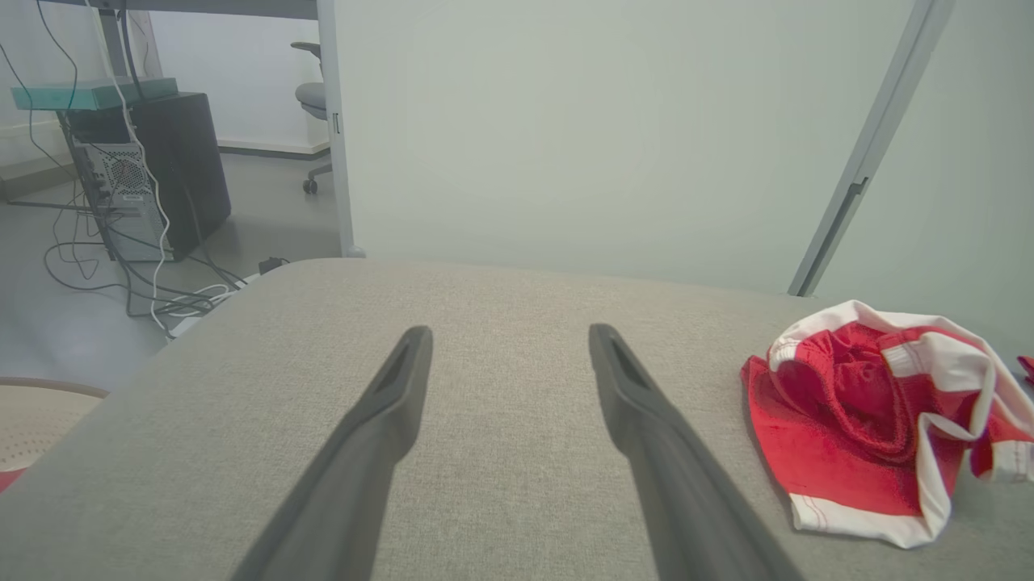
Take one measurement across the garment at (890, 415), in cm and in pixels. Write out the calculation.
Physical span: about 15.8 cm
Edge pixels: (839, 304), (943, 528)
Apparent span = sqrt((943 - 839)^2 + (528 - 304)^2) = 247 px
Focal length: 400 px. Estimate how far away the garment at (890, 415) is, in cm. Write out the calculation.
Distance from the camera = focal length * physical span / apparent span = 400 * 15.8 / 247 = 25.6 cm
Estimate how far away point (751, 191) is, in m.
0.776
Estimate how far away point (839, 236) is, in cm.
81.4
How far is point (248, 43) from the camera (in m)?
2.387
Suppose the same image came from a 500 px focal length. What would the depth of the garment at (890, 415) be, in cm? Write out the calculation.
Distance from the camera = focal length * physical span / apparent span = 500 * 15.8 / 247 = 32.0 cm
